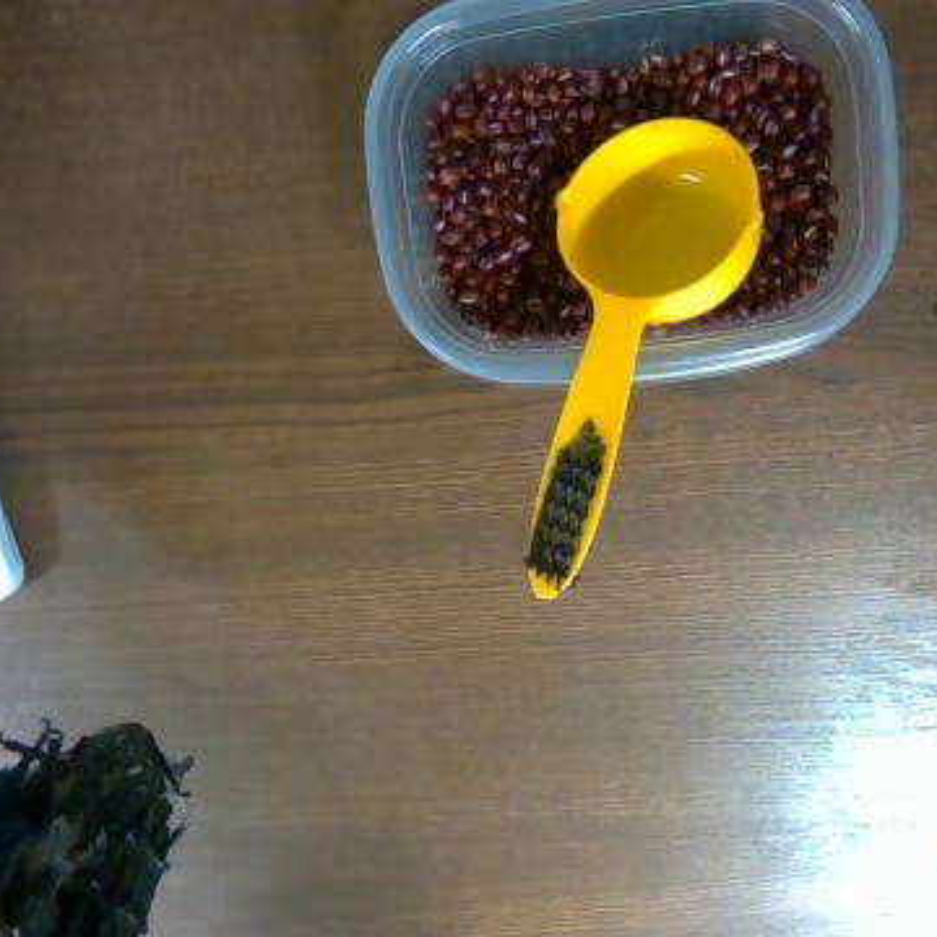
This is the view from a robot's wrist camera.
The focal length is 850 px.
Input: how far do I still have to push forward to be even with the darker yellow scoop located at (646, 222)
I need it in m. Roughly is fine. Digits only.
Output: 0.21
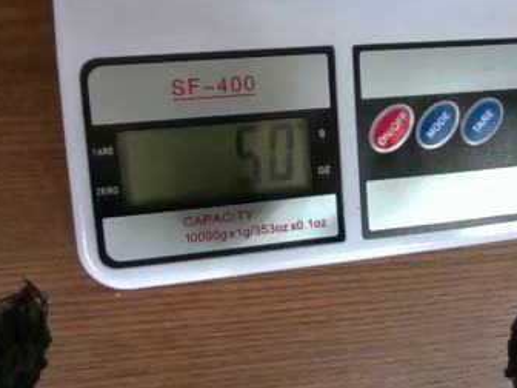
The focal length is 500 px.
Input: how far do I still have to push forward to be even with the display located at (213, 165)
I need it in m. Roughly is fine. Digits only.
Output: 0.05
